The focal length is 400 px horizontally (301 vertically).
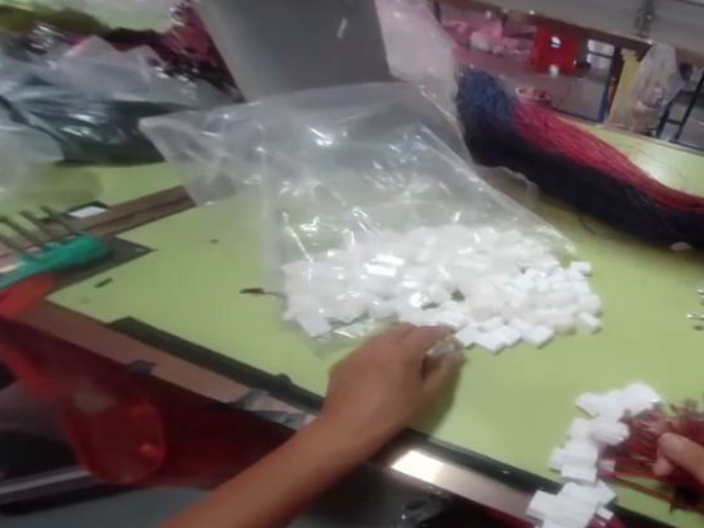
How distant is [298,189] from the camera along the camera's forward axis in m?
0.51

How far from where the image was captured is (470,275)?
1.455 ft

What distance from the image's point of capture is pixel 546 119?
870mm

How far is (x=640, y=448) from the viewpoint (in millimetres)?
251

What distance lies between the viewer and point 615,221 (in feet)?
1.73

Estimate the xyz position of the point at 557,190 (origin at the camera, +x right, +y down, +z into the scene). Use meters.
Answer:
(0.291, -0.169, 0.620)

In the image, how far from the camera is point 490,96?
0.91 meters

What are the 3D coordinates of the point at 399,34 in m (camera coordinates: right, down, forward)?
(0.083, -0.483, 0.781)

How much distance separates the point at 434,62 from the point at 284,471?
2.748 feet

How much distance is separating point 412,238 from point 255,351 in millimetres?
211

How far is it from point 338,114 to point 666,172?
56.5 centimetres

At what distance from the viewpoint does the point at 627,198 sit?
0.55 m

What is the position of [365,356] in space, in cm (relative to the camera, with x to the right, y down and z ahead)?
(0.5, 9.3, 34.6)

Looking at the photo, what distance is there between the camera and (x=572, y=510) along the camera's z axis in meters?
0.22

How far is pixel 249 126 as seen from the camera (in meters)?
0.48
